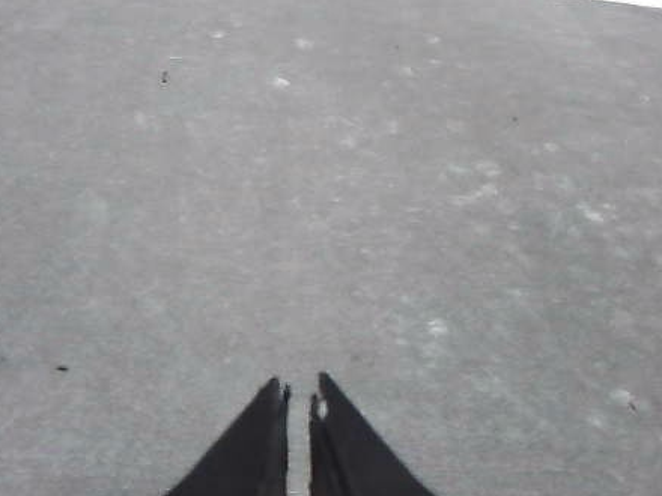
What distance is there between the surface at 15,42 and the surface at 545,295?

about 0.374 m

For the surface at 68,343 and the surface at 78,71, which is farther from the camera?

the surface at 78,71

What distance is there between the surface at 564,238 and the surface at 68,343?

about 0.254 m

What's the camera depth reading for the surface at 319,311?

about 0.296 m

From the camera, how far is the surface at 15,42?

about 0.453 m

